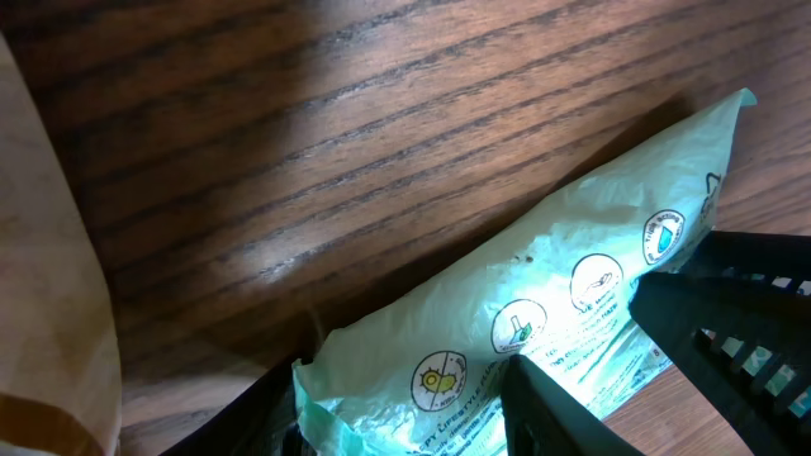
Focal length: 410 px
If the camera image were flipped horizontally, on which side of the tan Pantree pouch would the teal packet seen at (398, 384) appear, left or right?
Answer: Left
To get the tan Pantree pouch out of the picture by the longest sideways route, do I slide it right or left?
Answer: Right
